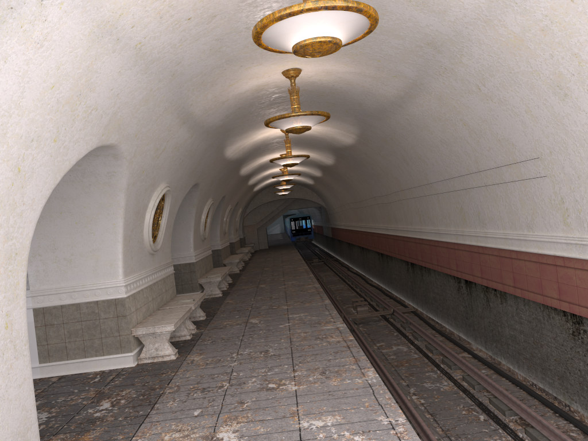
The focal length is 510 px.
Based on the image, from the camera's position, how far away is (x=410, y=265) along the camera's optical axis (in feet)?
45.3

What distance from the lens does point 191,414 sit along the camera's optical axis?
4989 mm

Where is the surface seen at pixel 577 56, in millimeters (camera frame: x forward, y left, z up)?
(4439, -2470, 1429)

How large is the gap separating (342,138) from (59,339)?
8.24 metres

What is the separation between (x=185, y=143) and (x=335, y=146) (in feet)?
21.7

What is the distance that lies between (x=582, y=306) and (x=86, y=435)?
17.9ft

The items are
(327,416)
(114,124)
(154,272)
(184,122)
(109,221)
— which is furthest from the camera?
(154,272)

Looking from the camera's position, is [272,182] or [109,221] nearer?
[109,221]

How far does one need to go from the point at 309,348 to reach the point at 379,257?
11.4 m

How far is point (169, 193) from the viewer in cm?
899

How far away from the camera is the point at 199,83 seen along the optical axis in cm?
657

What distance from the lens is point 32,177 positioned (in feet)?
13.9

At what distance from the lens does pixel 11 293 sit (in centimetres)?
415

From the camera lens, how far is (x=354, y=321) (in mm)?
13597

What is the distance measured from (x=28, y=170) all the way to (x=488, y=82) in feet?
16.0

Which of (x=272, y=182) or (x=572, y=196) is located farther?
(x=272, y=182)

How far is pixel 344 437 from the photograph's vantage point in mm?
4095

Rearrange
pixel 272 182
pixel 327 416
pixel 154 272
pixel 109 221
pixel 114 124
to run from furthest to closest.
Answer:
1. pixel 272 182
2. pixel 154 272
3. pixel 109 221
4. pixel 114 124
5. pixel 327 416

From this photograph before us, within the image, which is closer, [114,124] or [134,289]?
[114,124]

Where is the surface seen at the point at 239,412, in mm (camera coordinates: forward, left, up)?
(4902, 528, -1849)

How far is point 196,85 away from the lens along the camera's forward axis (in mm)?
6581

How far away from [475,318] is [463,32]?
5886 millimetres

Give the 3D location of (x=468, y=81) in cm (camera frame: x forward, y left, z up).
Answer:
(620, -213, 169)
